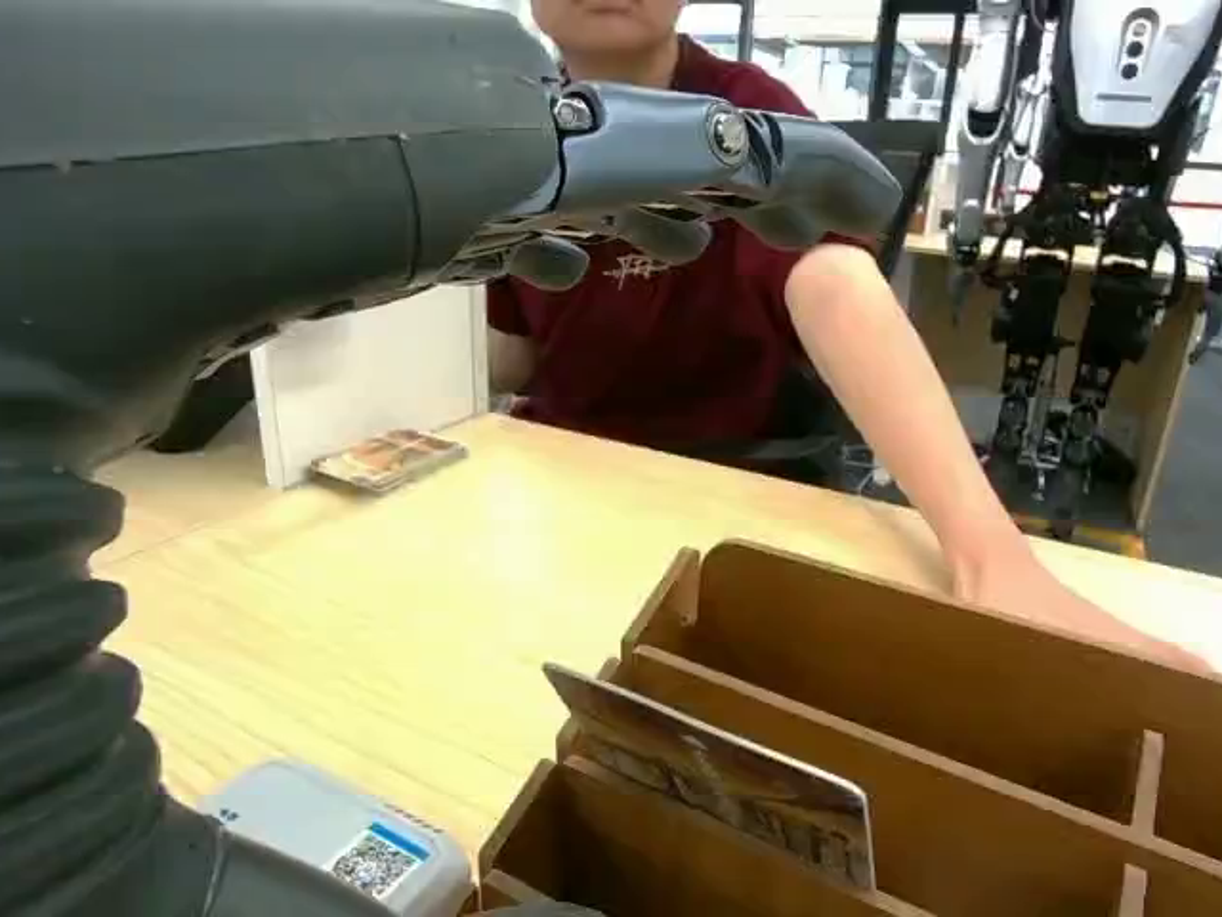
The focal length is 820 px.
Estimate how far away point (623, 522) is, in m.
0.523
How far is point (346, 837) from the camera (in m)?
0.225
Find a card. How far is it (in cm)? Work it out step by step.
Pixel: (718, 774)
Opposite edges: (568, 713), (871, 845)
Size in the image = sqrt((871 - 568)^2 + (845 - 713)^2) = 331 px
Actual size: about 5.2 cm
Distance from the camera = focal length * actual size / size in the image = 820 * 5.2 / 331 = 12.9 cm
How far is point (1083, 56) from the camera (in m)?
1.478
